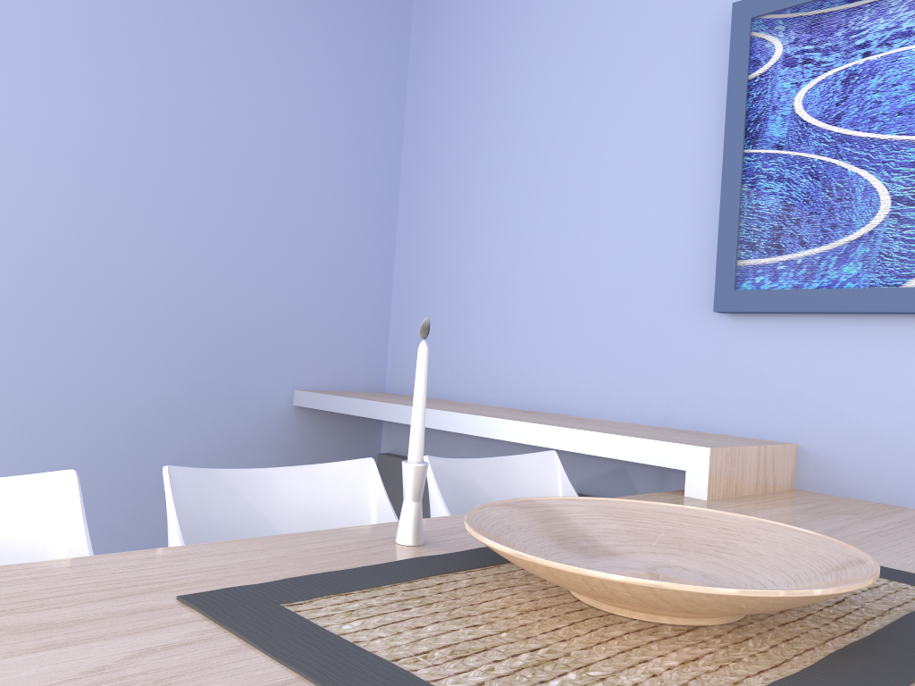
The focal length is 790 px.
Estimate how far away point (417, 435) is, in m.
1.194
